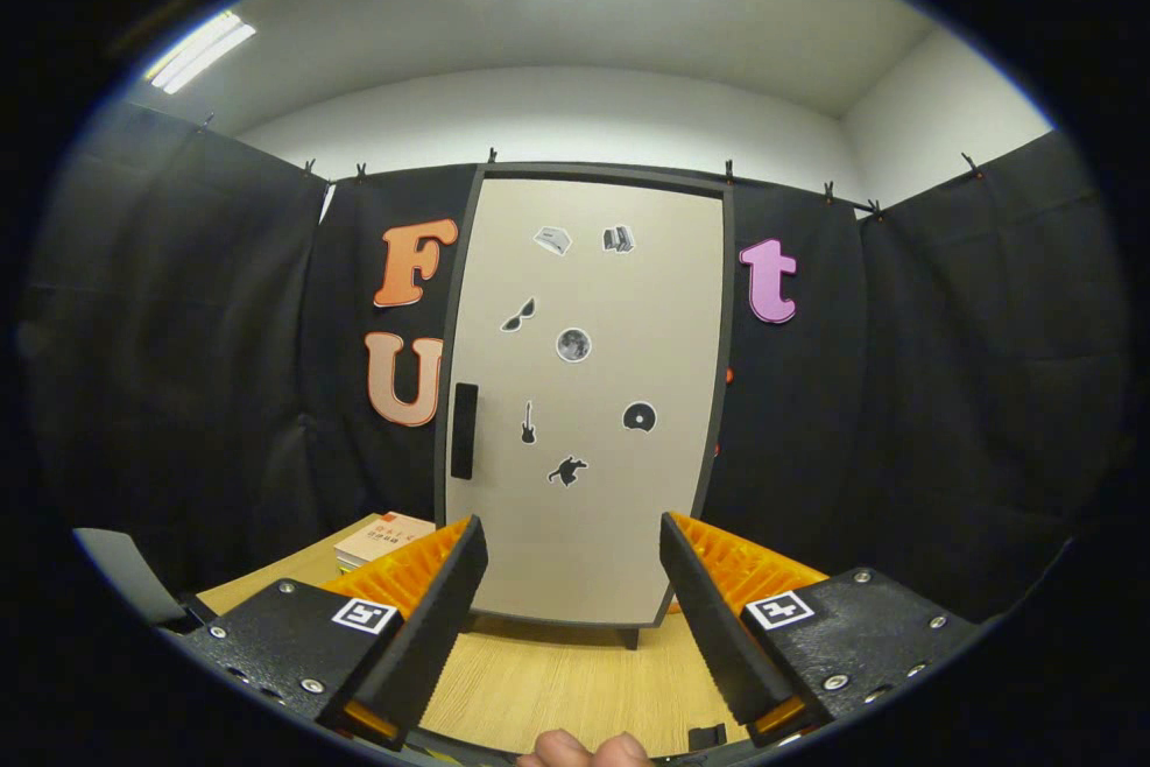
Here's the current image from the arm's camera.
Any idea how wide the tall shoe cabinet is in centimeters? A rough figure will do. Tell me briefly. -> In reality, the tall shoe cabinet is 31 cm wide.
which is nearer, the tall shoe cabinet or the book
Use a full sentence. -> In this photo, of the tall shoe cabinet and the book, the one closer to the camera is the tall shoe cabinet.
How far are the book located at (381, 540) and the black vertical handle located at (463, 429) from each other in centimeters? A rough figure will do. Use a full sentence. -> In the real scene, the book and the black vertical handle are separated by 53 cm, point to point.
